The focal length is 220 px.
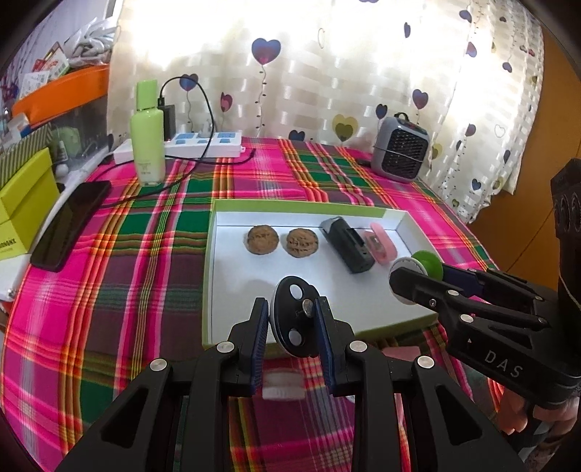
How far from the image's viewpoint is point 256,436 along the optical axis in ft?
0.348

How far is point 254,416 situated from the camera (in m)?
0.116

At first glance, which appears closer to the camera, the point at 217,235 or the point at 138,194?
the point at 217,235

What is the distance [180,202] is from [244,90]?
32.6 cm

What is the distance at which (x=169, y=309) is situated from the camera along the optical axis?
158 mm

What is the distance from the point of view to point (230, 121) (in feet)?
1.451

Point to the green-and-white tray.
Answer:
(209, 291)

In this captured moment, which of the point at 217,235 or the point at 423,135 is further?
the point at 423,135

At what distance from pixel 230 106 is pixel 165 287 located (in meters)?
0.431

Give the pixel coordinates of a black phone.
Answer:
(71, 225)

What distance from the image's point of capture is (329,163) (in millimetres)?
416

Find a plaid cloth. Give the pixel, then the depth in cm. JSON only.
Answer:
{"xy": [109, 291], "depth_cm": 15.3}

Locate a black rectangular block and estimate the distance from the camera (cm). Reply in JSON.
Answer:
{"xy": [348, 249], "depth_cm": 21.9}

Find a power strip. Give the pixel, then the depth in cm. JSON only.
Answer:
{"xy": [226, 146], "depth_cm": 34.7}

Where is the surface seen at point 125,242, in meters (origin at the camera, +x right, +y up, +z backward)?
(-0.177, 0.005, -0.193)

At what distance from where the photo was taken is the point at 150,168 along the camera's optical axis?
0.818 ft

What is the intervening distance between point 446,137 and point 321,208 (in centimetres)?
63.5

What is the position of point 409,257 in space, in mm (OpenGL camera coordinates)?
(80, -7, -135)

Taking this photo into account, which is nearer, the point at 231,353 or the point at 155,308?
the point at 231,353

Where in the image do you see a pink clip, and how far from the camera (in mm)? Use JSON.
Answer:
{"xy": [383, 244], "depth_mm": 228}

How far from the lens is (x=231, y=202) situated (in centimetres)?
21.5

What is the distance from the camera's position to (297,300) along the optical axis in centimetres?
11.8

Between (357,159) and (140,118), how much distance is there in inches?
17.13
